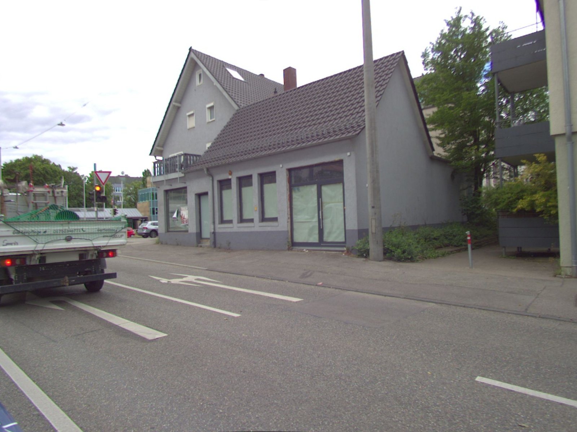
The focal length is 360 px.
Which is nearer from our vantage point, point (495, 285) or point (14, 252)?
point (14, 252)

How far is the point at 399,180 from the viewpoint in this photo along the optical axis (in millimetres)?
13838

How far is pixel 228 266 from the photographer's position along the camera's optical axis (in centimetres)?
1111

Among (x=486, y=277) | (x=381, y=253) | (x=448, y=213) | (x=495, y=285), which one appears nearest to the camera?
(x=495, y=285)

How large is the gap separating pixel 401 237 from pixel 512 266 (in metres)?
3.00

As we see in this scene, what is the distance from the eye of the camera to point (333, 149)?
1160cm

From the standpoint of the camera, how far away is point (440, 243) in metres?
14.7

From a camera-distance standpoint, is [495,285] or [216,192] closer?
[495,285]

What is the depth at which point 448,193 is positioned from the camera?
18.3 metres

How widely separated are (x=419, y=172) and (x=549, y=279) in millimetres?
7966

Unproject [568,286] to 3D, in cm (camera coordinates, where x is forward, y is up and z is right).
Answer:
(740, -134, 545)

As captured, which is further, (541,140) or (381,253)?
(541,140)

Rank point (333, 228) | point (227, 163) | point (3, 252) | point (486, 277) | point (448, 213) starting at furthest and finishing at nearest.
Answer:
point (448, 213) > point (227, 163) > point (333, 228) > point (486, 277) > point (3, 252)

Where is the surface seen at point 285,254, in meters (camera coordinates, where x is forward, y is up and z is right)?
(12.59, -1.31, -0.13)

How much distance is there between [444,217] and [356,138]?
8.98 meters

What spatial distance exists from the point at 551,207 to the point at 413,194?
4.52m

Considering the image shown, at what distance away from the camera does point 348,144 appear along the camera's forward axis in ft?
36.7

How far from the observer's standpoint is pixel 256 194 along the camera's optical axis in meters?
14.0

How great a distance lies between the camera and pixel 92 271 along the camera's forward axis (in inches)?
259

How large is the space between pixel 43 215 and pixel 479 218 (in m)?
17.4

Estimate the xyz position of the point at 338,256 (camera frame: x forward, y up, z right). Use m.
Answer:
(11.37, -1.22, 1.54)

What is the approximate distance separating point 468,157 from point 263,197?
12.7 meters

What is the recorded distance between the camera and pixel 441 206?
57.4 feet
